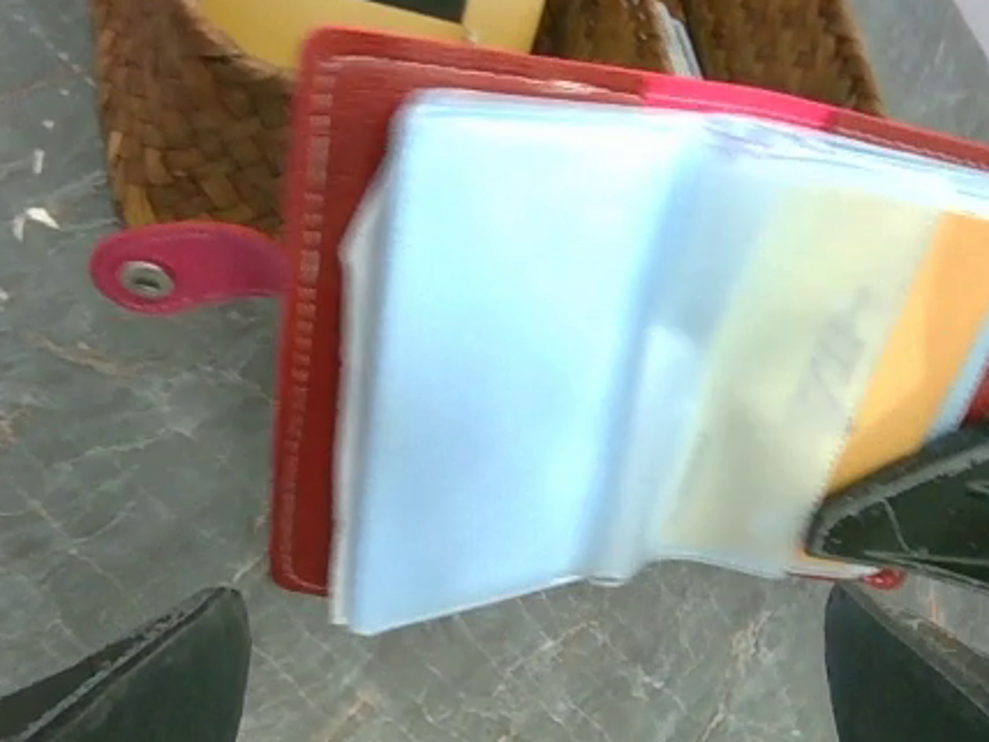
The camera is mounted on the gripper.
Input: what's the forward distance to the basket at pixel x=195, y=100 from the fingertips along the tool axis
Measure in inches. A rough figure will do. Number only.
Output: 6
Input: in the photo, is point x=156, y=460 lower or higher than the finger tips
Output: higher
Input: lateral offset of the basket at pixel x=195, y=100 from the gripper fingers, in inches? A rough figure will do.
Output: left 3
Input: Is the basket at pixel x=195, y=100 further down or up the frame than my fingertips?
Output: up
